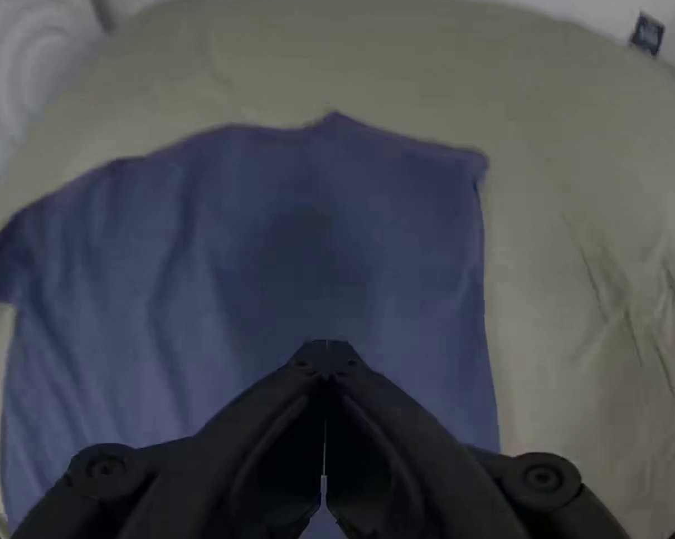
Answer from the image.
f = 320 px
Does the gap between the lens and the spot at column 559, row 251 exceed 0.4m? (yes/no)
no
Estimate the true distance between the spot at column 494, row 18 and the spot at column 372, row 293. Round it.
0.70m
Is the distance from the camera to the spot at column 169, row 121 smaller than the distance from the camera to the spot at column 390, row 228? (yes/no)
no
Camera-to-spot at column 265, row 267 range? Round it.
0.25m
closest to cam between the spot at column 494, row 18 and the spot at column 372, row 293?
the spot at column 372, row 293
Report the depth value at the spot at column 139, row 375. Round it.
0.21m
In the actual world, the spot at column 169, row 121 is how far from the spot at column 265, row 267? Round it.
0.24m
From the spot at column 390, row 228, how far is the spot at column 139, row 375? Round it.
0.24m
